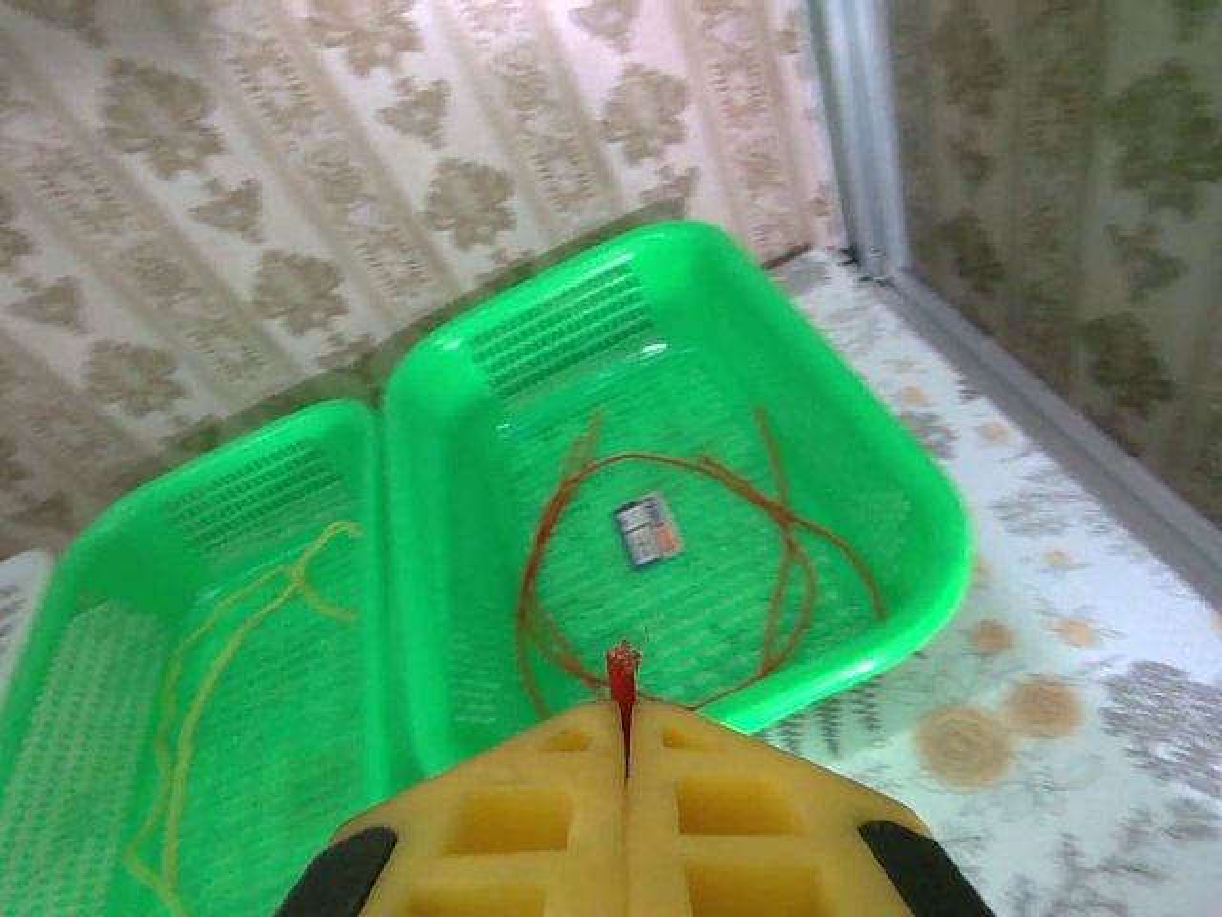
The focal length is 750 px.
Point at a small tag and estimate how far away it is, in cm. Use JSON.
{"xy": [650, 530], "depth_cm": 48.0}
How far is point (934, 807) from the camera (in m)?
0.33
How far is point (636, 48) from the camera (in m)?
0.50
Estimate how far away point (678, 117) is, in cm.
53.9
